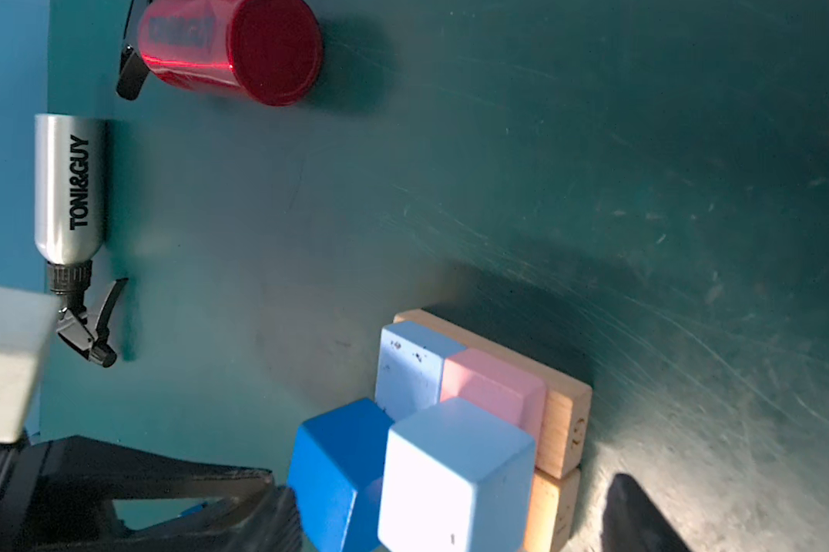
Suppose a detector swapped the horizontal pixel positions of the light-blue block at (x=460, y=458) and the silver cylinder at (x=69, y=138), with x growing rightward. Would the x-value it gives the silver cylinder at (x=69, y=138) be too small or too large?
Answer:
too large
Which way should I push the silver cylinder at (x=69, y=138) to get it farther from the light-blue block at (x=460, y=458): right or left, from the camera's view?
Answer:
left
Raising the minimum range of a depth filter until one of the light-blue block at (x=460, y=458) or the silver cylinder at (x=69, y=138) is dropped, which goes first?
Answer:
the light-blue block
Would the silver cylinder at (x=69, y=138) need a longer hook than the light-blue block at (x=460, y=458) to pull it in to the camera?
Answer:
yes
